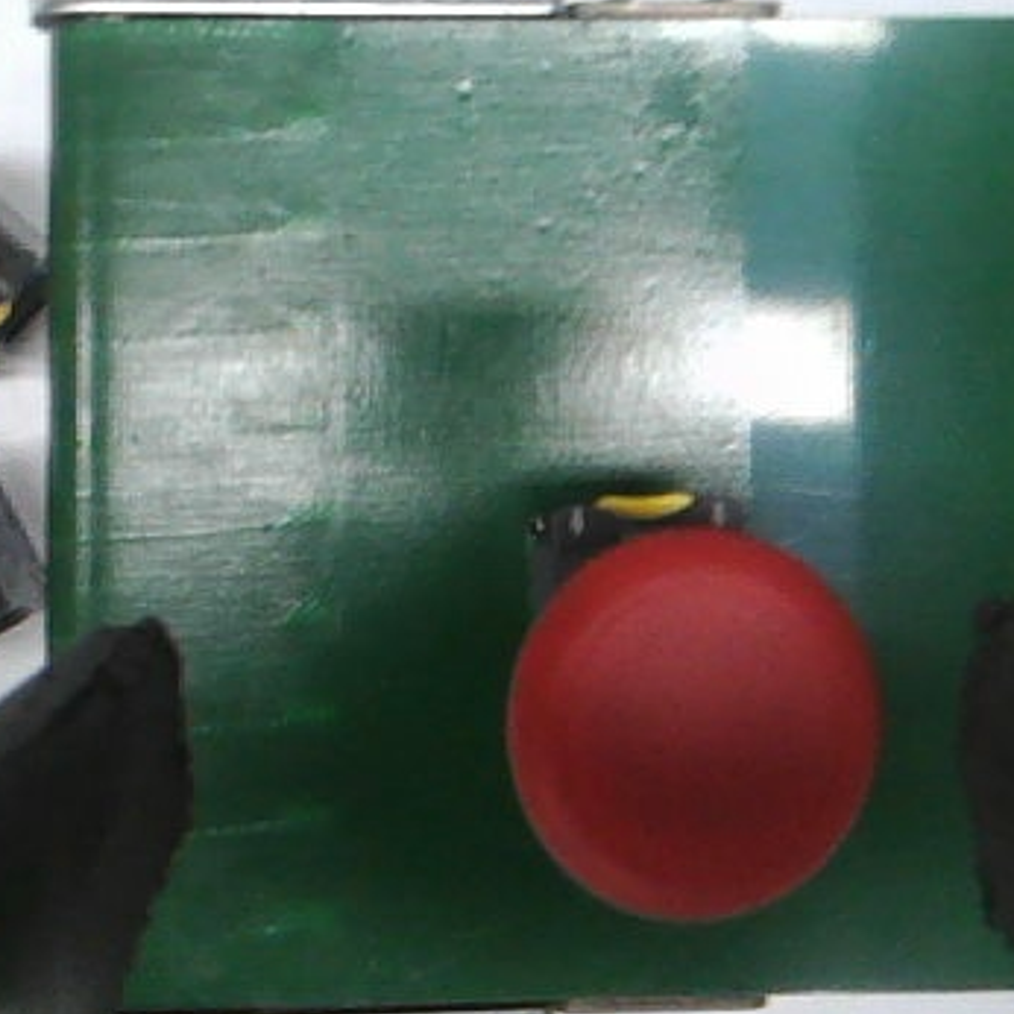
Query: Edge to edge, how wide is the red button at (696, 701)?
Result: 0.043 metres
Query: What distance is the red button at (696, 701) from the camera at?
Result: 0.160 metres
